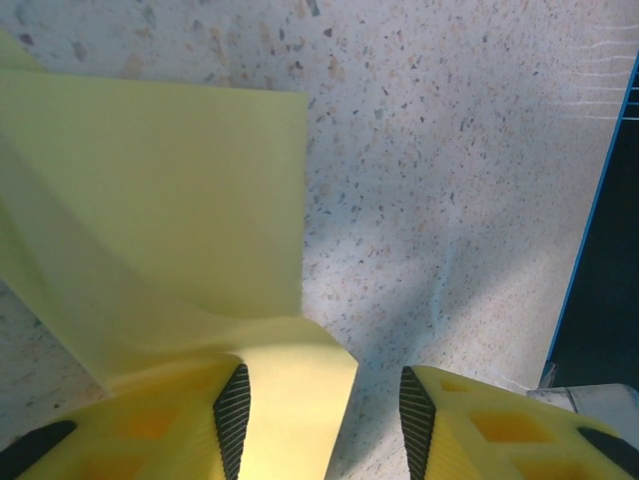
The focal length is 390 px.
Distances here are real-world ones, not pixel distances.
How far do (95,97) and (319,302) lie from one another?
86mm

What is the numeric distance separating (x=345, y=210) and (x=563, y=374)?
0.611 m

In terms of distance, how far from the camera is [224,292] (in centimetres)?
9.7

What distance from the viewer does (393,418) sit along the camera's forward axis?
0.200 metres

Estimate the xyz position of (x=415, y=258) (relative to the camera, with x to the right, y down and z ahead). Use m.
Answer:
(0.042, 0.008, 0.171)

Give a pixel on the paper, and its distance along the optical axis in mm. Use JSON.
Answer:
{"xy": [151, 221], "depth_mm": 79}

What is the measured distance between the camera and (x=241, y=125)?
0.088 m

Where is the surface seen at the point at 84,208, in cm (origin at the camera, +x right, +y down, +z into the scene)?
(-4.2, -0.6, 6.9)

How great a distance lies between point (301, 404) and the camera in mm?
126

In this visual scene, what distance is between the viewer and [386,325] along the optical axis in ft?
0.551

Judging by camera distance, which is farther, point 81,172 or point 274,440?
point 274,440

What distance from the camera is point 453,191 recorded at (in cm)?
18.1

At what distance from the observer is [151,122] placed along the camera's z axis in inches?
2.90

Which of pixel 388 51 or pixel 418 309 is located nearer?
pixel 388 51

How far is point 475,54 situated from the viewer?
162mm

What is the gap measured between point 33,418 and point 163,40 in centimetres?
7.7

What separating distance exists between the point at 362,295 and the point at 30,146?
112 mm
